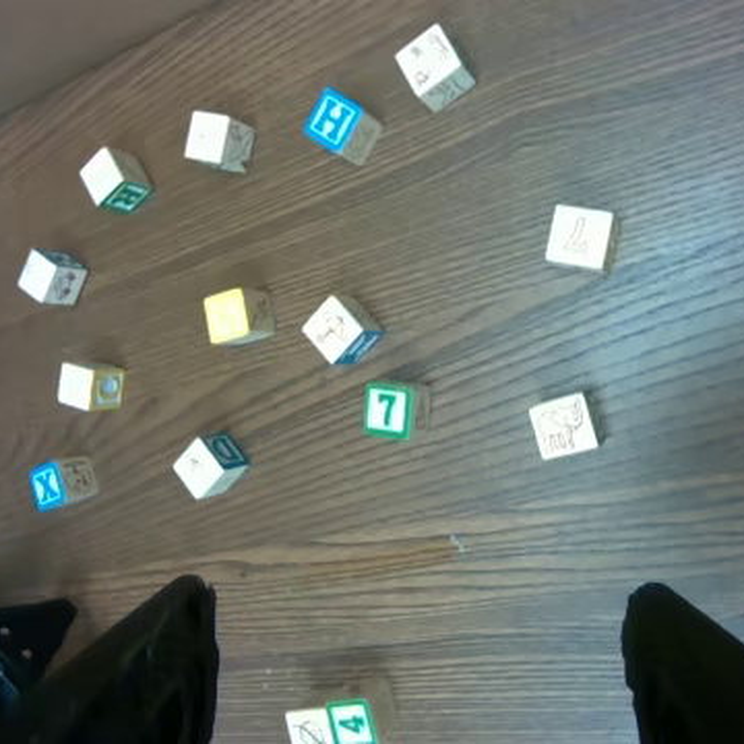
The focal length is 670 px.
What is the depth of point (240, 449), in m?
0.46
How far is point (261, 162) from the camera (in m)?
0.45
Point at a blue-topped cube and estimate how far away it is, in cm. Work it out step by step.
Location: (344, 127)
Edge pixels: (312, 109), (372, 142)
Size in the image = √((372 - 312)² + (142 - 109)²) = 68 px
True size ≈ 4.0 cm
Distance from the camera = focal length × true size / size in the image = 670 × 4.0 / 68 = 39.4 cm
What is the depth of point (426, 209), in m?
0.41
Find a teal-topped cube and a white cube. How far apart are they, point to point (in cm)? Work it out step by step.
Teal-topped cube: pixel (114, 174), depth ≈ 45.7 cm
White cube: pixel (430, 63), depth ≈ 37.3 cm
Offset in the image plane ≈ 22.1 cm
Depth offset = 45.7 - 37.3 = 8.4 cm
Straight-line distance = √(offset in the image plane² + depth offset²) = √(22.1² + 8.4²) = 23.6 cm
